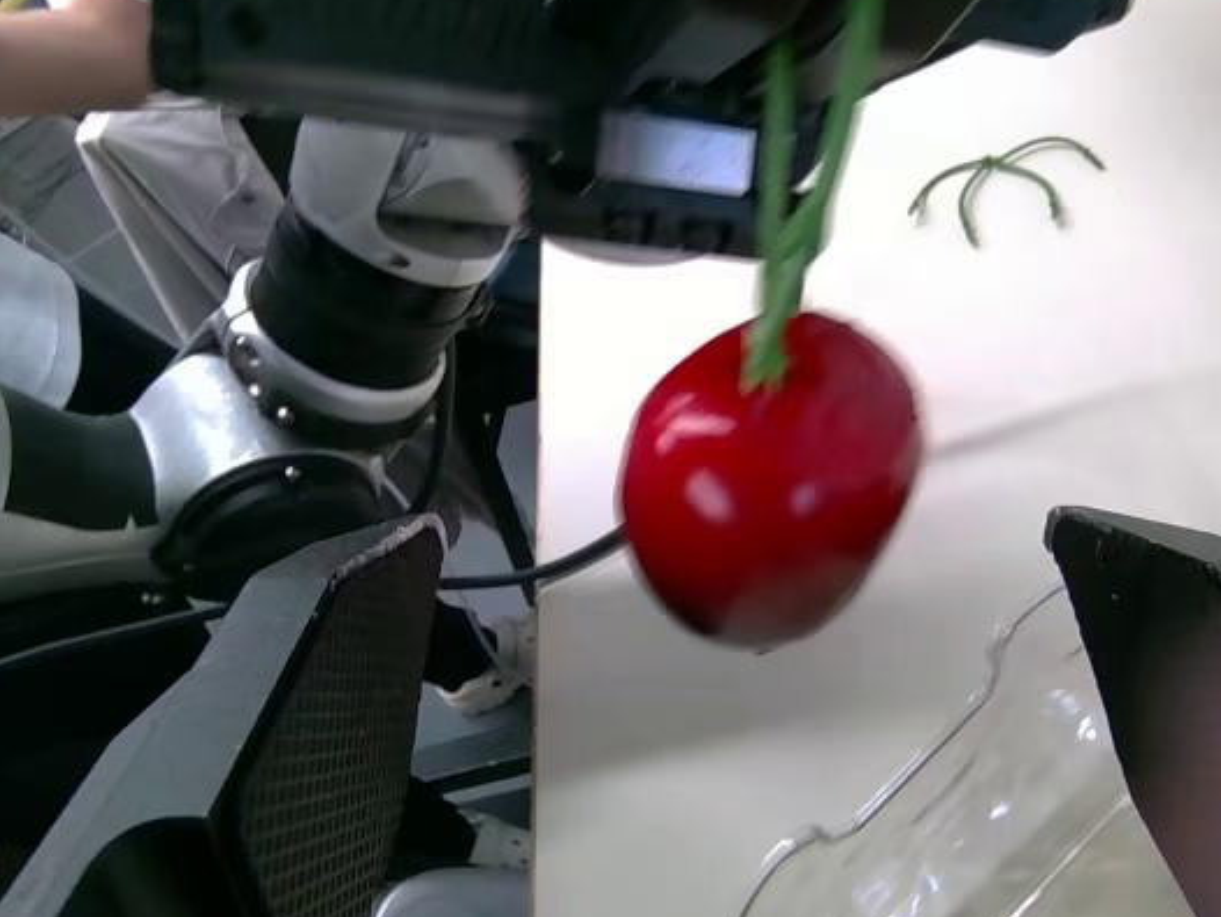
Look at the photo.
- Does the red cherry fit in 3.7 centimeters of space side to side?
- Yes
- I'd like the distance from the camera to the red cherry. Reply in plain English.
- Its depth is about 7.9 centimeters.
